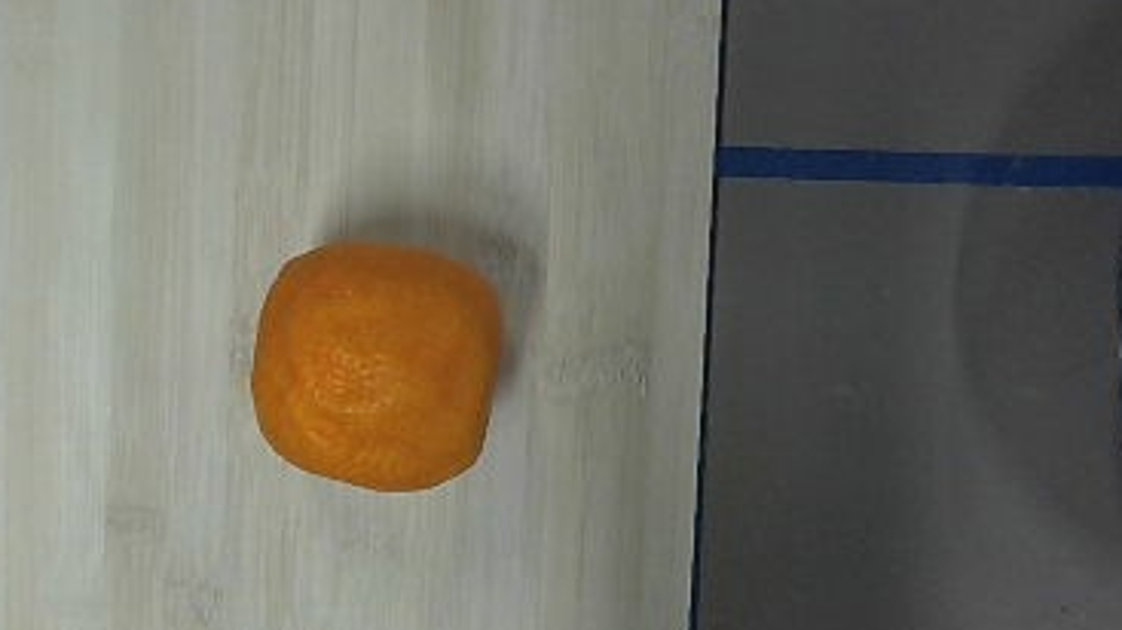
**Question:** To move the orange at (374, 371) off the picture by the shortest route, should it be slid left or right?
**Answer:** Left

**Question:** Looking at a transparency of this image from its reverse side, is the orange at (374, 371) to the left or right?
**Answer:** Right

